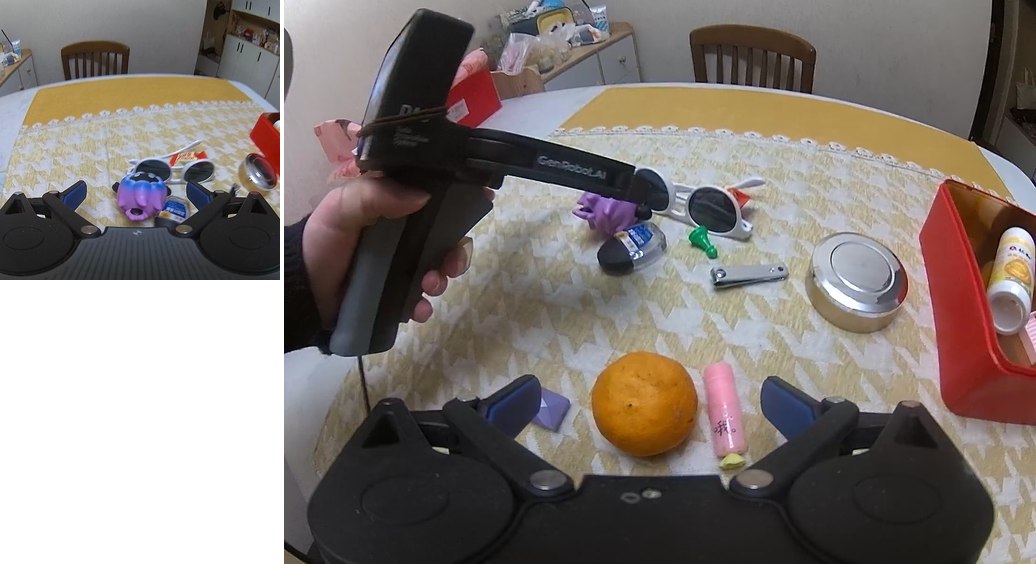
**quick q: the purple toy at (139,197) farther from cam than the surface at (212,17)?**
no

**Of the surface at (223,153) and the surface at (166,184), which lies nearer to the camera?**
the surface at (166,184)

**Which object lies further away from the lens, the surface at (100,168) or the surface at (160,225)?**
the surface at (100,168)

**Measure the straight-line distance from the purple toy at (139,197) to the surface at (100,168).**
9.1 cm

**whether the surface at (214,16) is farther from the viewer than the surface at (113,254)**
yes

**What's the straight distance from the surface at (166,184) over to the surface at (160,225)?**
6.3 cm

